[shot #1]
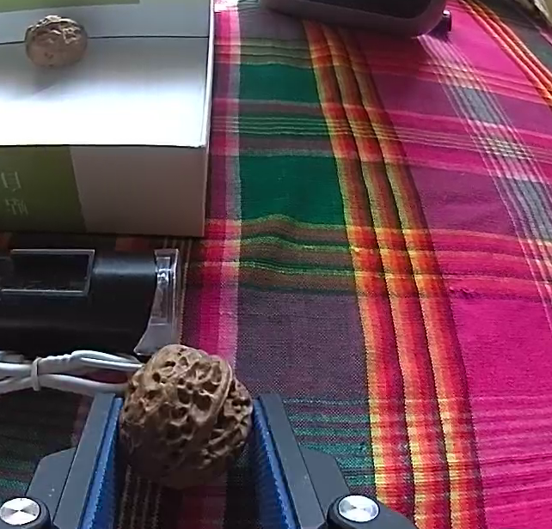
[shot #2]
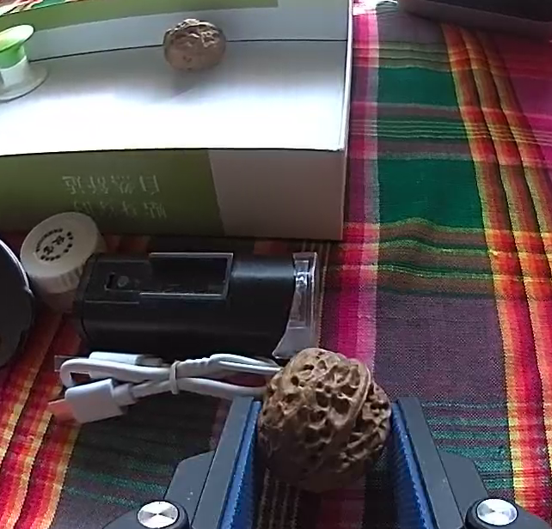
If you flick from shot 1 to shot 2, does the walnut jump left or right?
Right

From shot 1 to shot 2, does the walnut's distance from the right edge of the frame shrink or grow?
Shrink

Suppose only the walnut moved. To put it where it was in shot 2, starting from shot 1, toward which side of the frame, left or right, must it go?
Right

